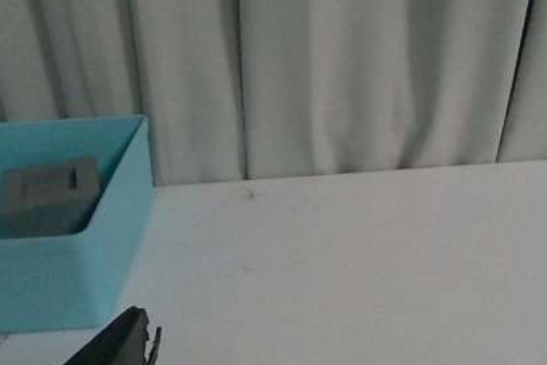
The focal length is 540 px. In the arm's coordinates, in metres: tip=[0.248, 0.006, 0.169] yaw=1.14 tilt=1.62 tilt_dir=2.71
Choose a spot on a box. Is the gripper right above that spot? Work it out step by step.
Box: at (61, 288)
Going straight down, the gripper lands: below the image
Offset right in the image: about -0.208 m
Offset up in the image: about 0.264 m
Image right, in the arm's axes = (cos(yaw), sin(yaw)) = (cos(1.14), sin(1.14)) = (0.418, 0.909)
Image up, in the arm's axes = (-sin(yaw), cos(yaw)) = (-0.909, 0.418)
Move = offset right * image right + offset up * image up = -0.208 * (0.418, 0.909) + 0.264 * (-0.909, 0.418) = (-0.327, -0.079) m
Target = tip + move = (0.248, 0.006) + (-0.327, -0.079) = (-0.079, -0.073) m
Distance to move = sqrt((-0.327)^2 + (-0.079)^2) = 0.336 m
Lined up (within 0.02 m)? 0.336 >= 0.02, so no
